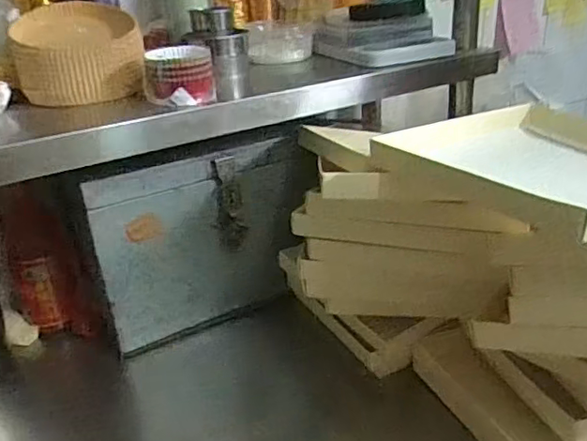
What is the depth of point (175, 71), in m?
0.649
